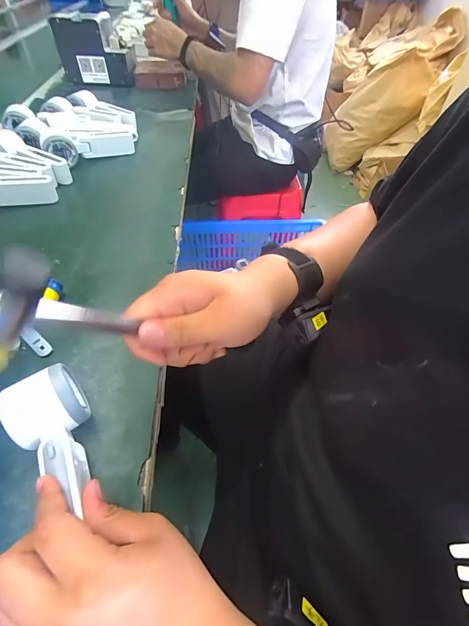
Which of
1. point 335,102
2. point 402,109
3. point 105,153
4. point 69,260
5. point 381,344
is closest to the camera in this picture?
point 381,344

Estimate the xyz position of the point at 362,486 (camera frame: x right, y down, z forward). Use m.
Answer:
(0.086, 0.117, 0.208)

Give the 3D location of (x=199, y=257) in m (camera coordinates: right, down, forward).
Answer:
(-0.132, -0.213, 1.185)

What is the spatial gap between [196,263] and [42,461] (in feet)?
3.357

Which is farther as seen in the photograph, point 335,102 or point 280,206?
point 335,102

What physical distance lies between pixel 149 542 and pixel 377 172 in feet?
6.765

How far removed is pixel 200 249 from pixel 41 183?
0.689 metres

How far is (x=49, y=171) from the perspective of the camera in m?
0.528

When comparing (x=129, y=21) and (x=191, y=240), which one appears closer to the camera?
(x=191, y=240)

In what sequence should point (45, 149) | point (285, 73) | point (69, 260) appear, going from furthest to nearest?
point (285, 73) → point (45, 149) → point (69, 260)

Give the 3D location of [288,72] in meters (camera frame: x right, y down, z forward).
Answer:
(0.146, -0.645, 0.834)

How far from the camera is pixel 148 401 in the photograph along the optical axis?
31.2cm

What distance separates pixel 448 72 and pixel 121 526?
7.290ft

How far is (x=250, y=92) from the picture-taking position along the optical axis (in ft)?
2.645

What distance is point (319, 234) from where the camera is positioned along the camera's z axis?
37.0cm

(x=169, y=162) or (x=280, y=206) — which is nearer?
(x=169, y=162)

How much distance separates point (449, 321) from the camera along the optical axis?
0.644 feet

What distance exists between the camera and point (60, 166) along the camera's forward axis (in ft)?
1.753

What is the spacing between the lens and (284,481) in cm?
29.0

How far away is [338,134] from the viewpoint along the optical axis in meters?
1.903

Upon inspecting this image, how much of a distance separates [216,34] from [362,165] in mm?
1272

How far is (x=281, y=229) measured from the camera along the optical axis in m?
1.084

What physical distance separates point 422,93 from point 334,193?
2.130 ft
